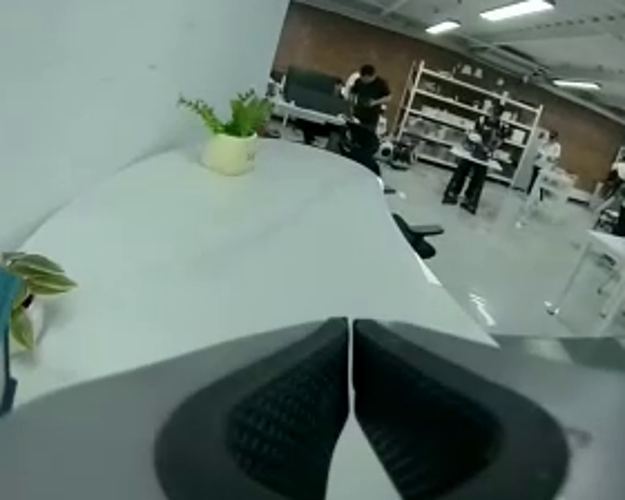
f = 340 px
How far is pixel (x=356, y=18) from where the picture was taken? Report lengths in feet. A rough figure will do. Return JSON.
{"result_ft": 13}
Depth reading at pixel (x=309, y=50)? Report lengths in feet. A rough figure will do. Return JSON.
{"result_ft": 15}
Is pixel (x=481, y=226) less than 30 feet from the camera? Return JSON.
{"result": true}
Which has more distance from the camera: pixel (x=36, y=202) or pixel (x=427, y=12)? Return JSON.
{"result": "pixel (x=427, y=12)"}
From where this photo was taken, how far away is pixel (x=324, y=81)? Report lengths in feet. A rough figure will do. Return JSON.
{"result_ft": 12}
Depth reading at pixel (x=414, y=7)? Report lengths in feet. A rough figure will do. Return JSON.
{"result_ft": 13}
